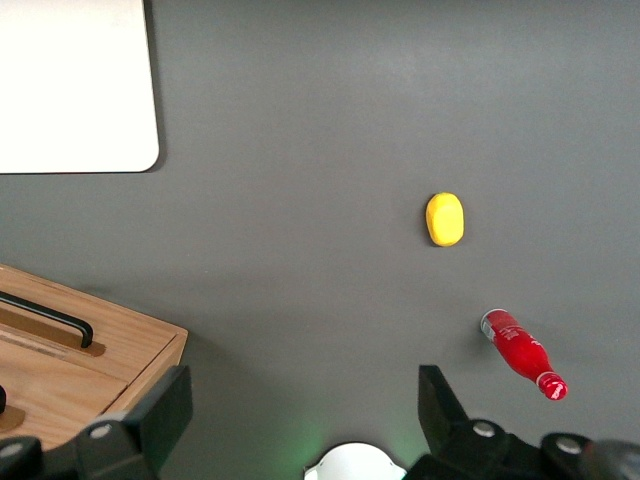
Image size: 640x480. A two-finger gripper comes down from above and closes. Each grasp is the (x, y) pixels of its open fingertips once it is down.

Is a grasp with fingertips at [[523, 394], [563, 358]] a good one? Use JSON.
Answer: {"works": true}

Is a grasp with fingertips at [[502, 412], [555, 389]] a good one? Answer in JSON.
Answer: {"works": false, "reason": "slips"}

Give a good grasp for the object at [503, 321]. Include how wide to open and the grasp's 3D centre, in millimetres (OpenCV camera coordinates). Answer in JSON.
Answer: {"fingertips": [[515, 389], [568, 359]], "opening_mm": 74, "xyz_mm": [269, 166, 472]}

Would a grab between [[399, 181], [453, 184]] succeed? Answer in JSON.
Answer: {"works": false, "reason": "misses"}

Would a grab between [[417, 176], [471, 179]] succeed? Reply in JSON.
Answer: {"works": false, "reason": "misses"}

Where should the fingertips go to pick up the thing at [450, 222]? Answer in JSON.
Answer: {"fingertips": [[418, 219], [464, 216]]}

